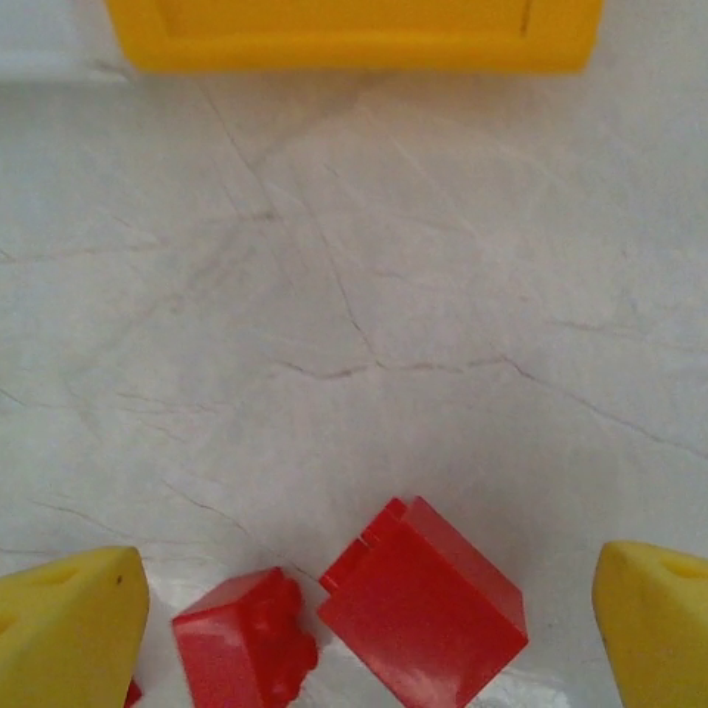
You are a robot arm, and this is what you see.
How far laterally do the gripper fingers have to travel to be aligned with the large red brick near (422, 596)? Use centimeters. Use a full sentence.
The off-center distance of the large red brick near (422, 596) from the gripper centerline is 1.3 centimetres right.
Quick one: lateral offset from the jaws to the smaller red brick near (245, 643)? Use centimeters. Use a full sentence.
The lateral offset of the smaller red brick near (245, 643) from the gripper fingertips is 2.9 centimetres left.
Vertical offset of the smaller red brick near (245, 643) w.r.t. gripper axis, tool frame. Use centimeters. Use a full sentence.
In the wrist camera image, the vertical offset of the smaller red brick near (245, 643) from the gripper's pointing line is 5.3 centimetres down.
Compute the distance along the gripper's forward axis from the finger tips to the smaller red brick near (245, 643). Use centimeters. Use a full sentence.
Looking down the gripper's axis, the fingertips are behind the smaller red brick near (245, 643) by 2.8 centimetres.
